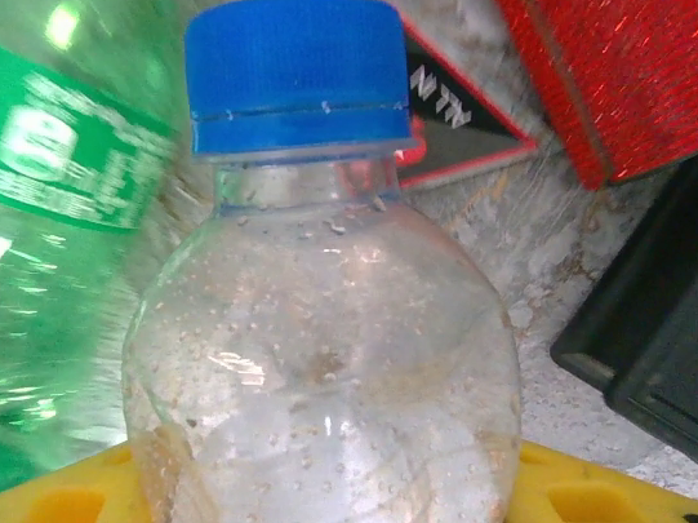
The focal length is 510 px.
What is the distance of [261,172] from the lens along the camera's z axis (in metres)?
0.06

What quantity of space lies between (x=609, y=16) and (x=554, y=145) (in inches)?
1.50

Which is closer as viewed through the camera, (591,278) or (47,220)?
(47,220)

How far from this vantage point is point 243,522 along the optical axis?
5.0 cm

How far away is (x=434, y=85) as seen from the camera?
0.15 m

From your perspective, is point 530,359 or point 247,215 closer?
point 247,215

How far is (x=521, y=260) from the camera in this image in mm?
155

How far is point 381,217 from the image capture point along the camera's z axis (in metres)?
0.07

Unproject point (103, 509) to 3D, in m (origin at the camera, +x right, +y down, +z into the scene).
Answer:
(-0.032, 0.033, 0.064)

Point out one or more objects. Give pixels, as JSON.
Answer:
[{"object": "clear bottle", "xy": [324, 386]}]

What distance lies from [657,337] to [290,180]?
0.310 feet

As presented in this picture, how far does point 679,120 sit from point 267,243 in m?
0.10

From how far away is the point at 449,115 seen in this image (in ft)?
0.48

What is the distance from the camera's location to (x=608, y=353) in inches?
5.20

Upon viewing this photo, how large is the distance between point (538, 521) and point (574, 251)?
0.355 ft

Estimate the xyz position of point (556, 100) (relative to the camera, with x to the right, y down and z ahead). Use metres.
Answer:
(0.052, -0.040, 0.129)

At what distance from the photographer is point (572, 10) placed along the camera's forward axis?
0.12 m

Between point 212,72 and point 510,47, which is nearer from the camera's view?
point 212,72
